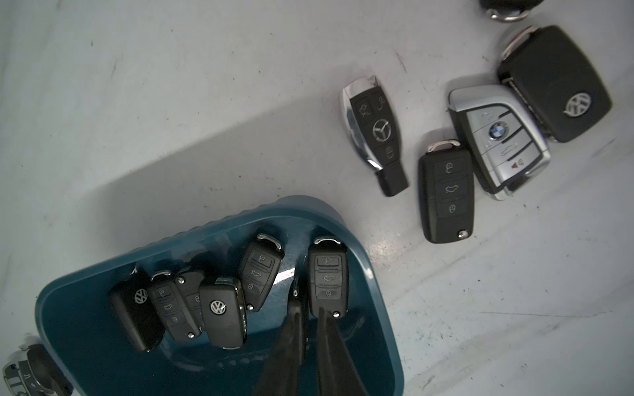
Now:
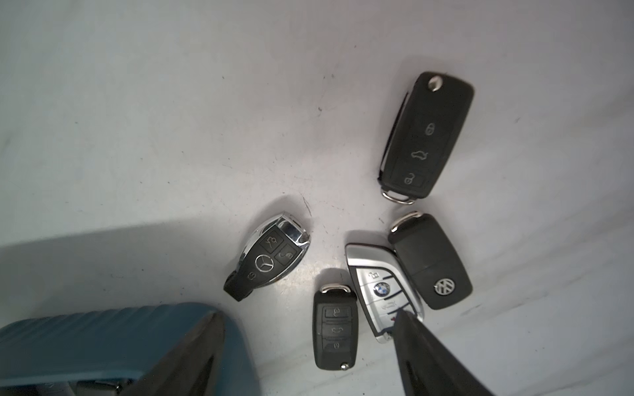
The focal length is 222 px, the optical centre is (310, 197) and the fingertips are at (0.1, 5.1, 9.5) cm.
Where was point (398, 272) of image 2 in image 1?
[515, 105]
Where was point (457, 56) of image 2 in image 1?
out of view
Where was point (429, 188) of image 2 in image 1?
out of view
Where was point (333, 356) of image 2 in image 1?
[449, 223]
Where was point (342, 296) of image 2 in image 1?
[453, 149]
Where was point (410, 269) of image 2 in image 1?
[530, 96]
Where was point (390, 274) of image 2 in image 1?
[506, 110]
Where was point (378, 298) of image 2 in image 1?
[495, 143]
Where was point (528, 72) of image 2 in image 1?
out of view
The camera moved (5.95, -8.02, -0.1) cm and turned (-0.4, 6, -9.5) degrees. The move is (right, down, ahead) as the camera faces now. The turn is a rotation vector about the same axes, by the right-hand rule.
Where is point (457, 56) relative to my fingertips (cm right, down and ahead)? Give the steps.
Match in image 1: out of view, so can't triangulate
Depth by eye: about 12.6 cm
Right of the camera: about 8.4 cm
Down from the camera: about -7.5 cm
From the fingertips = (right, down, depth) - fingertips = (8.4, -7.5, 12.6) - (0.1, 5.1, 9.5) = (8.3, -12.6, 3.1) cm
Would the fingertips close on that exact spot? no
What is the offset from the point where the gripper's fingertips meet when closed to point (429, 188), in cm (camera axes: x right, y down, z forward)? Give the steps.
Match in image 1: out of view, so can't triangulate
Depth by eye: about 13.1 cm
Right of the camera = (x - centre x) * depth / focal length = (429 - 310) * 13.1 / 222 = 7.0 cm
Down from the camera = (y - centre y) * depth / focal length = (188 - 197) * 13.1 / 222 = -0.5 cm
From the fingertips = (right, down, depth) - fingertips = (7.0, -0.5, 13.1) - (0.1, 5.1, 9.5) = (6.9, -5.6, 3.6) cm
Would the fingertips close on that exact spot? no
